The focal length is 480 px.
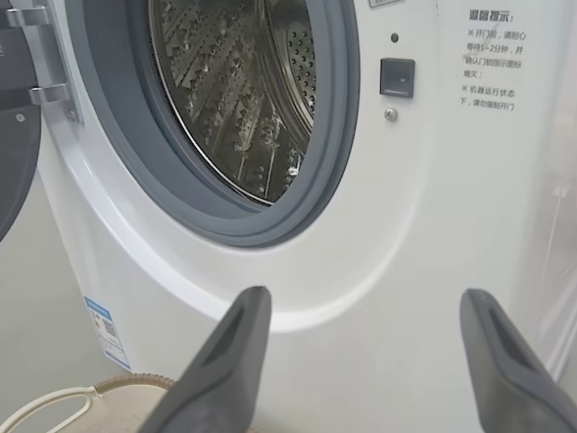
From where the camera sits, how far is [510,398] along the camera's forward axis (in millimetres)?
74

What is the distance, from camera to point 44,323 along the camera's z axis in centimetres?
91.8

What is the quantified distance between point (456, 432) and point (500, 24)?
0.915ft

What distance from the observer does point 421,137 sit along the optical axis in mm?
294

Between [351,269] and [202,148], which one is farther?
[202,148]

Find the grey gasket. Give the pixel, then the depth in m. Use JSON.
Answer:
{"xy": [116, 116], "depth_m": 0.530}

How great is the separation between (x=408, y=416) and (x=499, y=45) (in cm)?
27.8

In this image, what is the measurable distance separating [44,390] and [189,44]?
548mm

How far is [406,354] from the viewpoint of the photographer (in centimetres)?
34.4

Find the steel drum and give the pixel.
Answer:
[233,49]

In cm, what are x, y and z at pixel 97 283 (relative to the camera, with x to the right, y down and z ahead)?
(-25.2, 9.0, 66.8)

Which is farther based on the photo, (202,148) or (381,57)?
(202,148)

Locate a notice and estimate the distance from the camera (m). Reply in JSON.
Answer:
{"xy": [496, 57], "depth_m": 0.236}

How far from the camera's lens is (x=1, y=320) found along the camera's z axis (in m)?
0.937

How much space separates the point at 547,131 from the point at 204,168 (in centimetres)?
40.0

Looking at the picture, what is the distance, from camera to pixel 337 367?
1.321 ft

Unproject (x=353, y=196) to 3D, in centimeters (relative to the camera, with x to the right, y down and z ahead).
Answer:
(4.7, -1.5, 35.4)

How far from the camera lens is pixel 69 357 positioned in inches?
32.37

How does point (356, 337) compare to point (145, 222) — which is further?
point (145, 222)

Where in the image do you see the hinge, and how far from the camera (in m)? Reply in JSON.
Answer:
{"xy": [38, 49], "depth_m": 0.535}

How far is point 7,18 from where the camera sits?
20.29 inches
